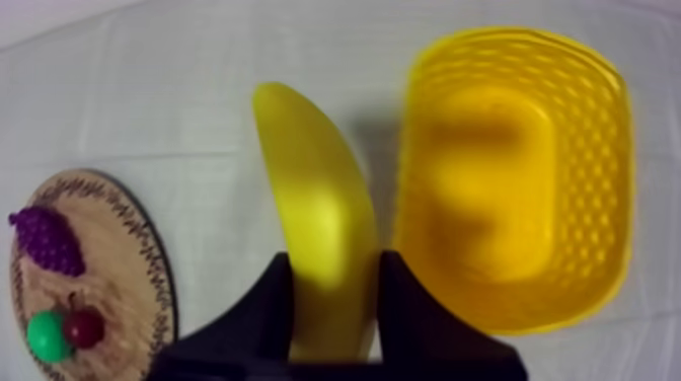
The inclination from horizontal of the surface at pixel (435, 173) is 11°.
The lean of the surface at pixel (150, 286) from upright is 81°.
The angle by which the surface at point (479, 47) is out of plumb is 3°.
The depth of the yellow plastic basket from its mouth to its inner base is 9.9 centimeters.
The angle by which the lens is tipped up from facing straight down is 9°.
